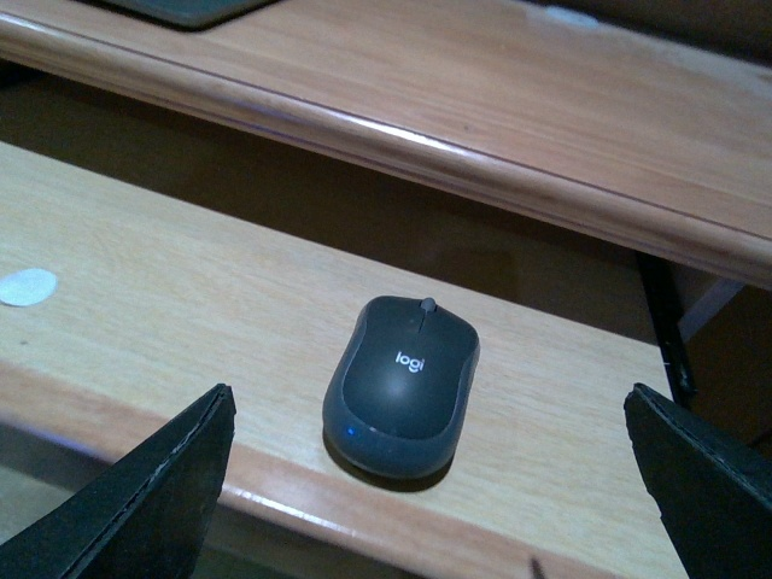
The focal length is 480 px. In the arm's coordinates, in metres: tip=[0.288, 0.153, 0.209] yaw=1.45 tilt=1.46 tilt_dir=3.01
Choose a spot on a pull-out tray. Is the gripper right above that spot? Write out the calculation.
Pull-out tray: at (158, 303)
Spot straight below the gripper: (370, 571)
Error right in the picture ≈ -0.108 m
Error up in the picture ≈ 0.118 m
Picture right, in the arm's axes = (cos(yaw), sin(yaw)) = (cos(1.45), sin(1.45)) = (0.121, 0.993)
Picture up, in the arm's axes = (-sin(yaw), cos(yaw)) = (-0.993, 0.121)
Move = error right × picture right + error up × picture up = -0.108 × (0.121, 0.993) + 0.118 × (-0.993, 0.121) = (-0.130, -0.093) m
Target = tip + move = (0.288, 0.153) + (-0.130, -0.093) = (0.158, 0.060) m
Length of the move = √((-0.130)² + (-0.093)²) = 0.160 m
Lined up (within 0.02 m)? 0.160 ≥ 0.02, so no
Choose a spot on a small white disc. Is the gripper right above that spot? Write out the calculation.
Small white disc: at (24, 288)
Spot straight below the gripper: (370, 571)
Error right in the picture ≈ -0.168 m
Error up in the picture ≈ 0.114 m
Picture right, in the arm's axes = (cos(yaw), sin(yaw)) = (cos(1.45), sin(1.45)) = (0.121, 0.993)
Picture up, in the arm's axes = (-sin(yaw), cos(yaw)) = (-0.993, 0.121)
Move = error right × picture right + error up × picture up = -0.168 × (0.121, 0.993) + 0.114 × (-0.993, 0.121) = (-0.134, -0.153) m
Target = tip + move = (0.288, 0.153) + (-0.134, -0.153) = (0.154, 0.000) m
Length of the move = √((-0.134)² + (-0.153)²) = 0.203 m
Lined up (within 0.02 m)? 0.203 ≥ 0.02, so no
